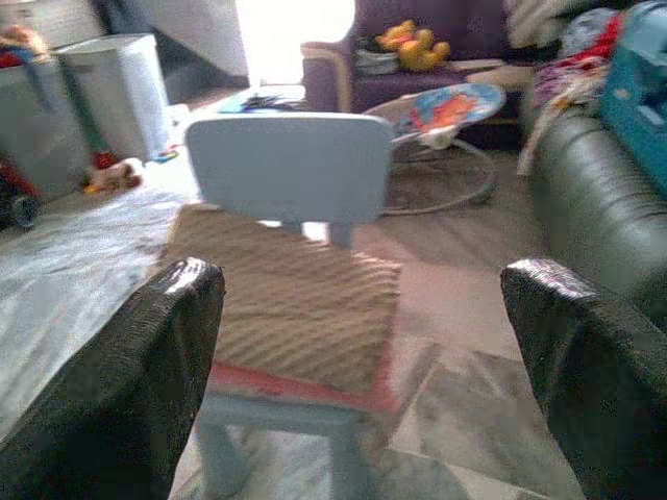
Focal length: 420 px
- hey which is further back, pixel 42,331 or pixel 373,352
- pixel 42,331
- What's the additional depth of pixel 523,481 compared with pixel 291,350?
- 21.4 cm
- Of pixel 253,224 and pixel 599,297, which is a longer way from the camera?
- pixel 253,224
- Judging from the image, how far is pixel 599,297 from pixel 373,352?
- 55.8 cm
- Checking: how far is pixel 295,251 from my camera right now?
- 75.5 cm
